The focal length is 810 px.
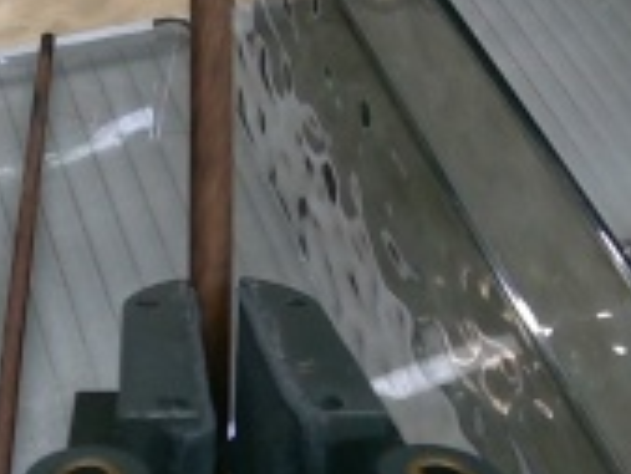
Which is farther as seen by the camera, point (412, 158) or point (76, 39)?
point (76, 39)

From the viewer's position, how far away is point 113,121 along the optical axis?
0.819 feet

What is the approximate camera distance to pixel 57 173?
0.770 ft

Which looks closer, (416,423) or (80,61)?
(416,423)

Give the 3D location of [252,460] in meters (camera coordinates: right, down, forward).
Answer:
(-0.007, 0.024, 0.086)

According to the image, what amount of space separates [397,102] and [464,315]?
0.047 meters

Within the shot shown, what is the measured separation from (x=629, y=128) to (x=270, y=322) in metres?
0.240

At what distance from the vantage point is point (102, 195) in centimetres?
23.5

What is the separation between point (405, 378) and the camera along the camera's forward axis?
204mm

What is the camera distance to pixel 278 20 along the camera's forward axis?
0.224 m

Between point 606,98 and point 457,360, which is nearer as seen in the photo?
point 457,360

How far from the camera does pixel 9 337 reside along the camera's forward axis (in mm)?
198

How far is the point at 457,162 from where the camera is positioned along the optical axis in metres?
0.209

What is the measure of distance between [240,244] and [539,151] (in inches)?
3.51

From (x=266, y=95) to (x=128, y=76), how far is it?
51 mm

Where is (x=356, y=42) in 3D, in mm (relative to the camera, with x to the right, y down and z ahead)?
(8, -43, 190)

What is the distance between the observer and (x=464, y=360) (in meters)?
0.180

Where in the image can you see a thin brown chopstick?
(214, 83)
